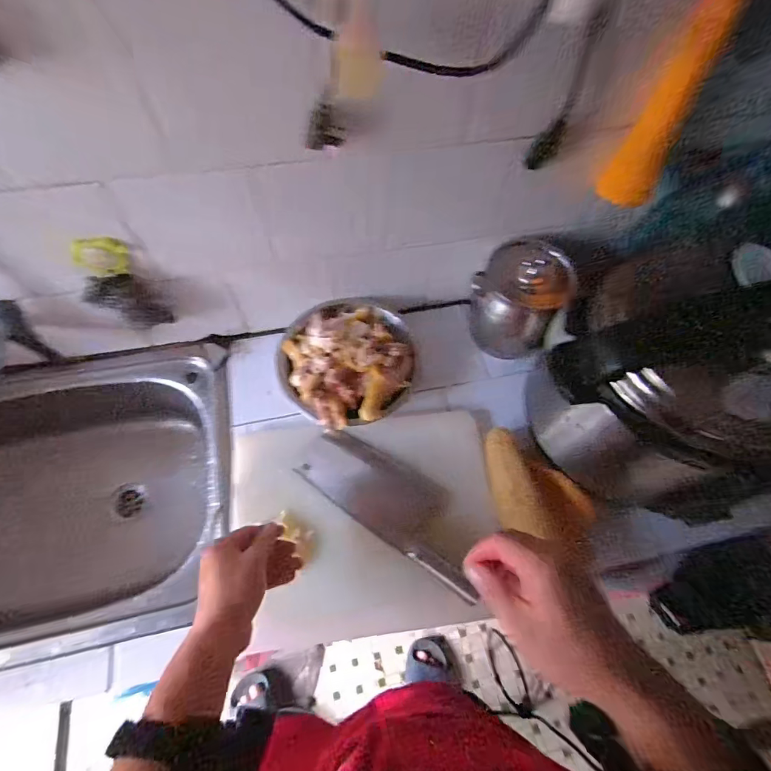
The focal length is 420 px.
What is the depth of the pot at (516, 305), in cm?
65.3
